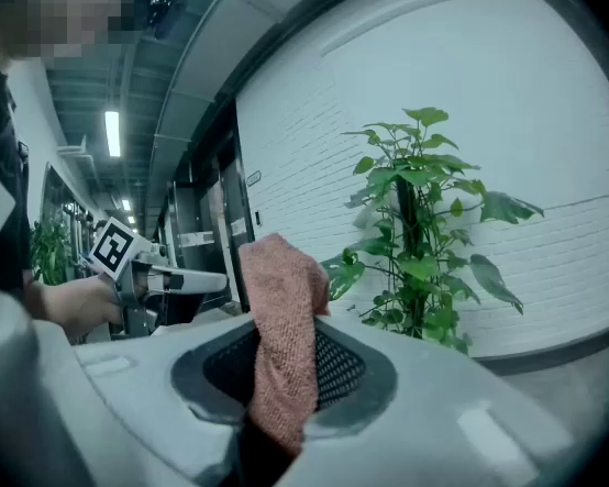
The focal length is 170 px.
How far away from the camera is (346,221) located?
1145 mm

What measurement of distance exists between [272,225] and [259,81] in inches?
66.82

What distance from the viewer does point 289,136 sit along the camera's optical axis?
1.293m

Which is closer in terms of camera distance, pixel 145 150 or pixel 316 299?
pixel 316 299

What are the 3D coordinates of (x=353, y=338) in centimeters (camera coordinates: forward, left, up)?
(7.6, -2.4, -4.6)

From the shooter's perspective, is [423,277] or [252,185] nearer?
[423,277]

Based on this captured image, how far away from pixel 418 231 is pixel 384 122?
2.426 ft

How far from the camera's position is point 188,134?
6.241ft

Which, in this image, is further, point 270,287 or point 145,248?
point 145,248

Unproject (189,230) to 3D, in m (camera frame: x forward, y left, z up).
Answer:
(2.726, 2.169, 0.222)

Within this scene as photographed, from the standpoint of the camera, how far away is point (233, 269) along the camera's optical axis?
2605 millimetres

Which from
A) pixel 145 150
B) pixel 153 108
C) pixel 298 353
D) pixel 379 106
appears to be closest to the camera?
pixel 298 353

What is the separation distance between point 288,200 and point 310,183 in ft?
0.894

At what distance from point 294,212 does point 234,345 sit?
1.392 meters

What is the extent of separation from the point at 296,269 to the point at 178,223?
11.146 ft

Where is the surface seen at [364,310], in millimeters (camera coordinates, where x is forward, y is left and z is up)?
(1166, -440, -492)

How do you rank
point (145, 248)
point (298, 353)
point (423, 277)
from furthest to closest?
point (423, 277)
point (145, 248)
point (298, 353)

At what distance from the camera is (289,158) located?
1341 millimetres

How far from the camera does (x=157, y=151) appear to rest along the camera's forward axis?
196.5 centimetres

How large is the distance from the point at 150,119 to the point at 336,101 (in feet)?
9.367

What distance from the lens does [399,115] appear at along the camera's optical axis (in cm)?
77.2

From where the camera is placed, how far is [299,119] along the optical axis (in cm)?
119.3

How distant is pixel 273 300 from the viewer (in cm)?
8.5
